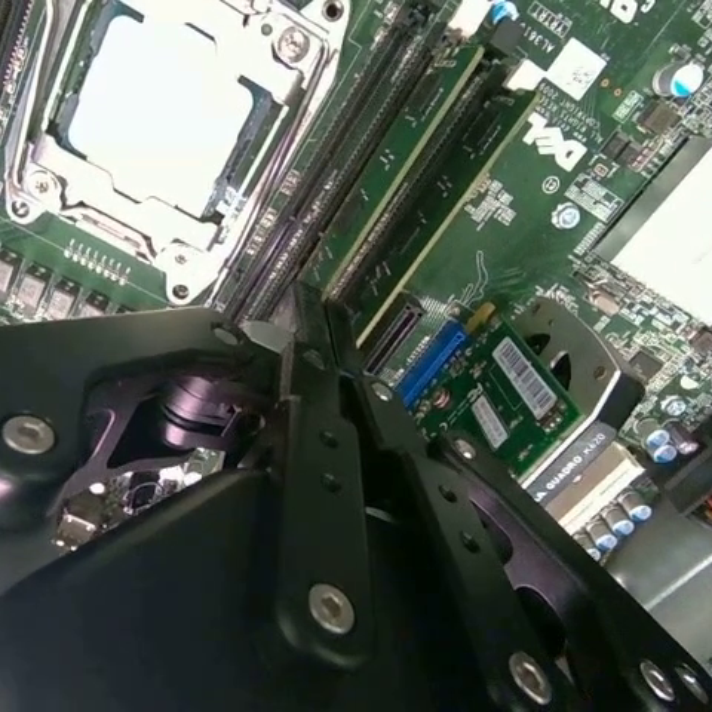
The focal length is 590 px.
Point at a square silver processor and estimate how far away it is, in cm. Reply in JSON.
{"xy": [165, 149], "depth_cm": 16.8}
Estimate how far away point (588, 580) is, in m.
0.096
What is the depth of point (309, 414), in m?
0.102
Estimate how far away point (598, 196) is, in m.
0.179
